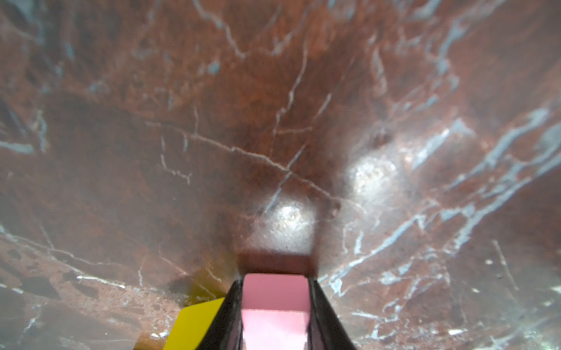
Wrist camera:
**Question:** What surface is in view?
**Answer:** Reddish-brown marble with pale veins

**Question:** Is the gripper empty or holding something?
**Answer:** Holding a pink block

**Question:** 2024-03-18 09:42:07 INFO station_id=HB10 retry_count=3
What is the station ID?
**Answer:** The station ID is HB10.

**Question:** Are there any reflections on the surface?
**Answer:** Yes, bright spots of glare

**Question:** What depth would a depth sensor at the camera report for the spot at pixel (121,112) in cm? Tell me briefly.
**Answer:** Close to 6.3 centimetres.

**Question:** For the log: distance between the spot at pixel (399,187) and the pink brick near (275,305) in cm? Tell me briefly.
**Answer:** Around 6.5 centimetres, point to point.

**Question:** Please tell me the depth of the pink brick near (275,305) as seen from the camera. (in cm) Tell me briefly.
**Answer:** Close to 8.2 centimetres.

